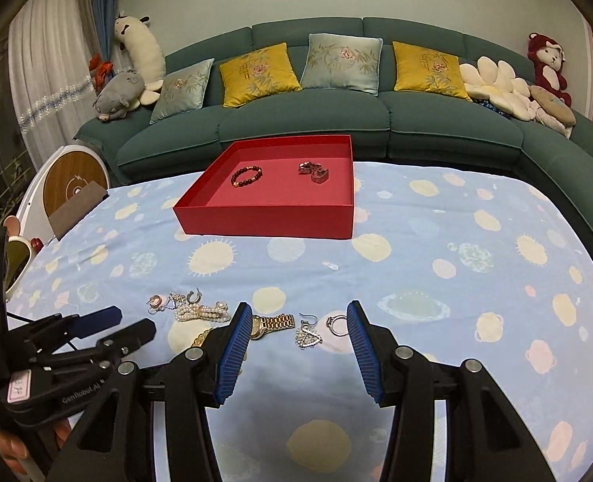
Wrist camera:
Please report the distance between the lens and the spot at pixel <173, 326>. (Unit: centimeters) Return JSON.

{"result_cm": 22.6}

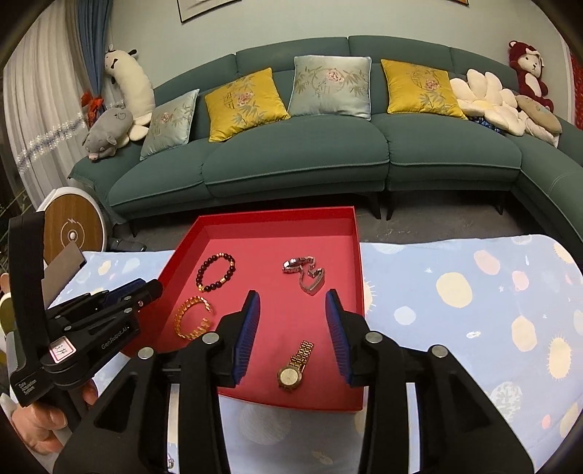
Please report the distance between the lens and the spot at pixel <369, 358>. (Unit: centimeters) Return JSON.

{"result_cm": 6.7}

